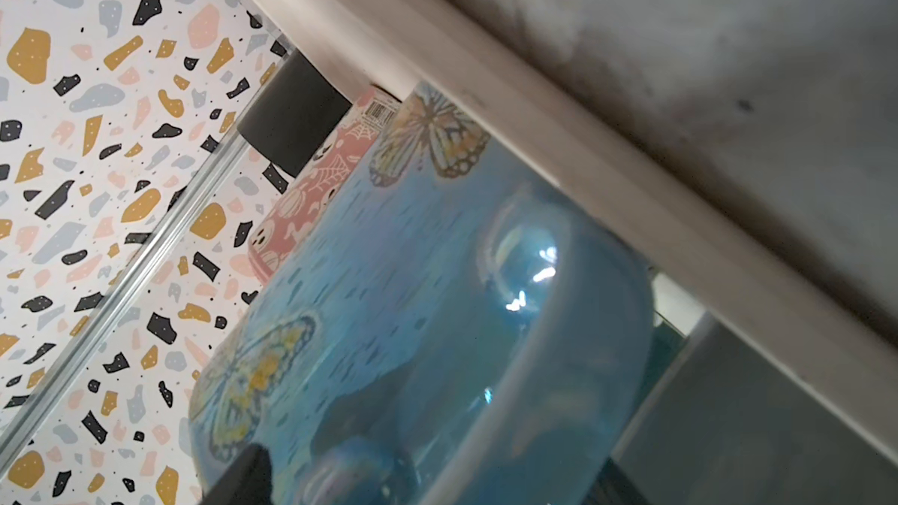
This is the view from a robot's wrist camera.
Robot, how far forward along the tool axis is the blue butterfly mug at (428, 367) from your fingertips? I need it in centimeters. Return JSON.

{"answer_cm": 0.8}

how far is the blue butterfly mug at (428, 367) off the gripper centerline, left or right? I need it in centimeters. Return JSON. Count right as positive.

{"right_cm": 0.3}

